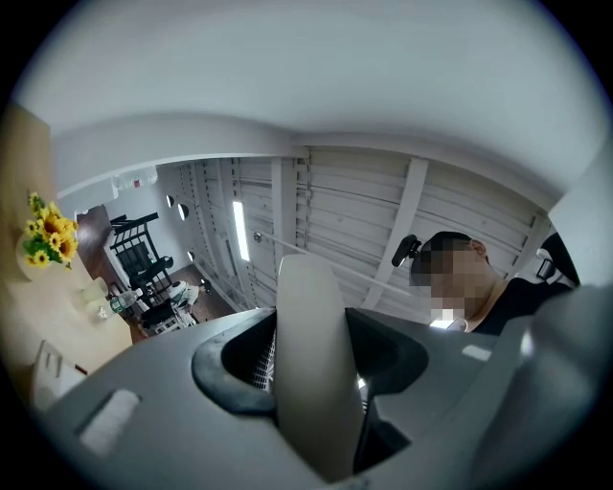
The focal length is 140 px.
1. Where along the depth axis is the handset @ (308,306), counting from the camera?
Looks like 0.090 meters.
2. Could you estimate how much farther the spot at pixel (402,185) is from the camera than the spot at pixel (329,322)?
1.327 meters, approximately.
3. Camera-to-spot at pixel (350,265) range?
That's 2.185 meters.
